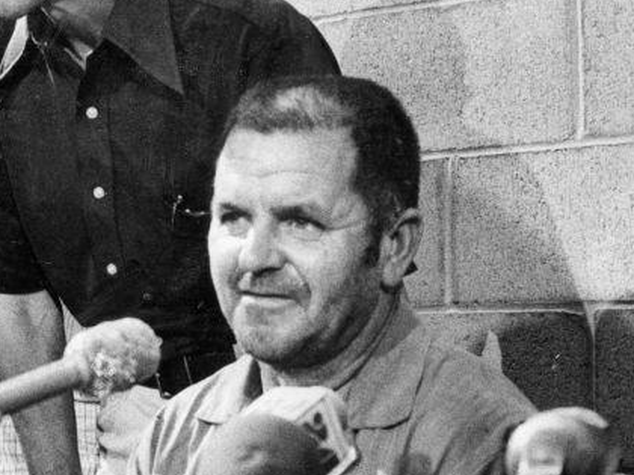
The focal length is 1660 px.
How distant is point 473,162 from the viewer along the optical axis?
2935 mm

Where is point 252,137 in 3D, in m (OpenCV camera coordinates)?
(-0.08, -0.12, 1.99)

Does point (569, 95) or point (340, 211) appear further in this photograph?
point (569, 95)

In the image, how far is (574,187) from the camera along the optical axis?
2793 mm

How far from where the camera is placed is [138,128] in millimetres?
2642

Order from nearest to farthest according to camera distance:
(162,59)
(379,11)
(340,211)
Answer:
1. (340,211)
2. (162,59)
3. (379,11)

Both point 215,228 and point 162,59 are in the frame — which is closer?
point 215,228

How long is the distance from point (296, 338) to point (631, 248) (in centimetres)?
95

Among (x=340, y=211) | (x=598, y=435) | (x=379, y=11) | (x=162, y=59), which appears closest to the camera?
(x=598, y=435)

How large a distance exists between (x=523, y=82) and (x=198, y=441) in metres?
1.09

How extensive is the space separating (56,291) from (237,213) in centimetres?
88

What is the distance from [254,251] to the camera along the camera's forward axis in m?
1.94

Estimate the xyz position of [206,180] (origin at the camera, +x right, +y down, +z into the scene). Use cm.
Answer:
(-17, -9, 261)

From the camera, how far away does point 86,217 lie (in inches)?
105

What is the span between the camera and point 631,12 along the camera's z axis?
2732mm

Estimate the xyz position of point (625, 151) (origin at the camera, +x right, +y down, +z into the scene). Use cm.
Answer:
(51, -14, 273)

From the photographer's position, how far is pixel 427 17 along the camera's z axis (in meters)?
3.00

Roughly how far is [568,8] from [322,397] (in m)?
1.66

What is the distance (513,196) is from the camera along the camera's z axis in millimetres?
2877

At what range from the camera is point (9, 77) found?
272 centimetres

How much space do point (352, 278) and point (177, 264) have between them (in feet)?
2.37

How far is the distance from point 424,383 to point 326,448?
0.68m

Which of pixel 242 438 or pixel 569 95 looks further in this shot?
pixel 569 95
